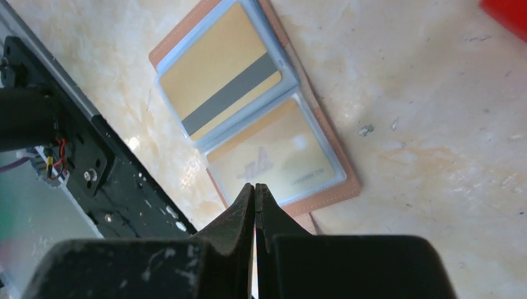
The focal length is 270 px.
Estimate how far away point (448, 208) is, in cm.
14.4
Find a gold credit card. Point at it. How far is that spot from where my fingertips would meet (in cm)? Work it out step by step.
Where the fingertips would meet: at (256, 188), depth: about 14.9 cm
Gold credit card: at (273, 155), depth: about 18.4 cm
Forward = object depth - fingertip depth = 18.4 - 14.9 = 3.5 cm
Right of the fingertips: about 1.1 cm
Down from the fingertips: about -1.8 cm
Distance = sqrt(forward^2 + right^2 + down^2) = sqrt(3.5^2 + 1.1^2 + (-1.8)^2) = 4.1 cm
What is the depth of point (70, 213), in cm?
33.7
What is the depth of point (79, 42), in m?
0.26
